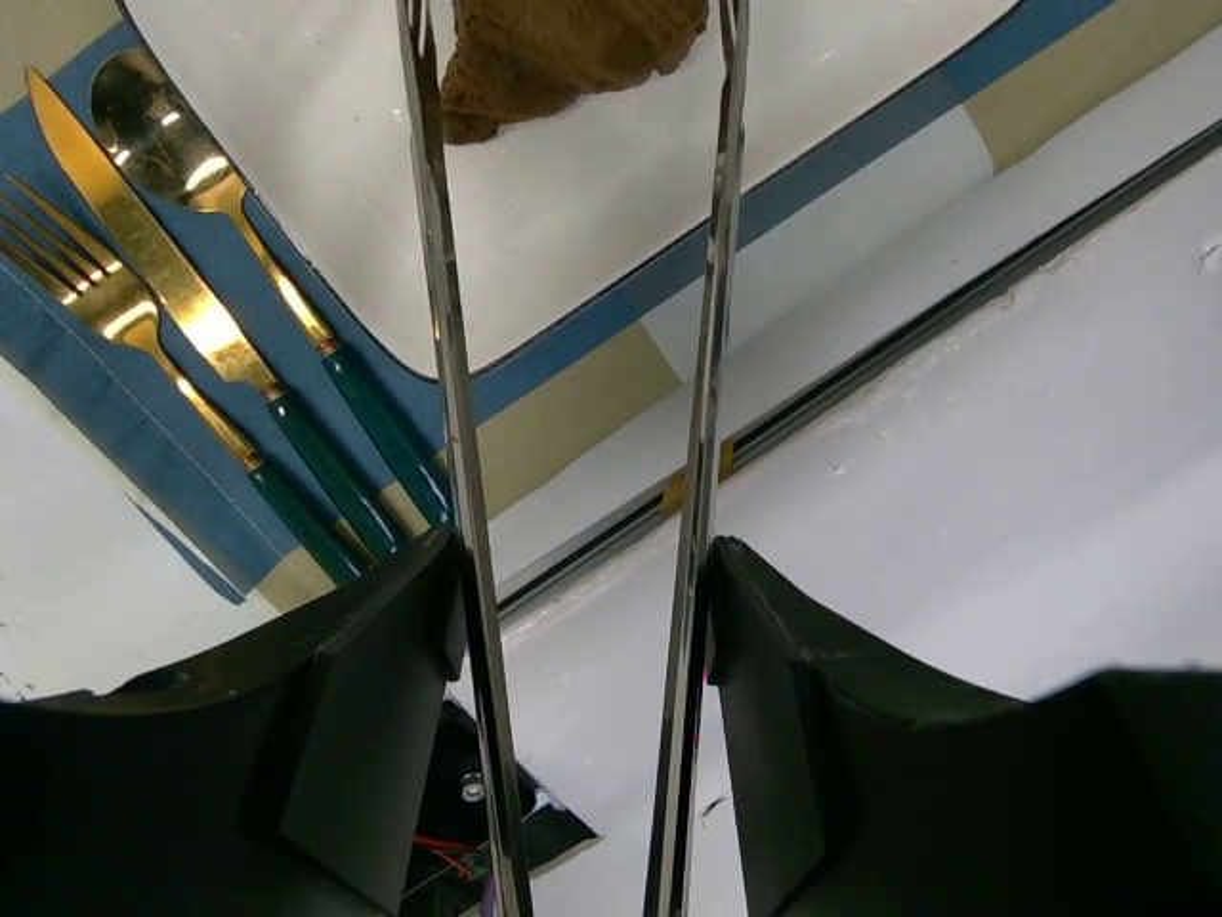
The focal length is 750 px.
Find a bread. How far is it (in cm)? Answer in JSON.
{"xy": [527, 58], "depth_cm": 20.8}
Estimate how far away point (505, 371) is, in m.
0.275
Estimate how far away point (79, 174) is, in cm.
22.9
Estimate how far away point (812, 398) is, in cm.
30.4
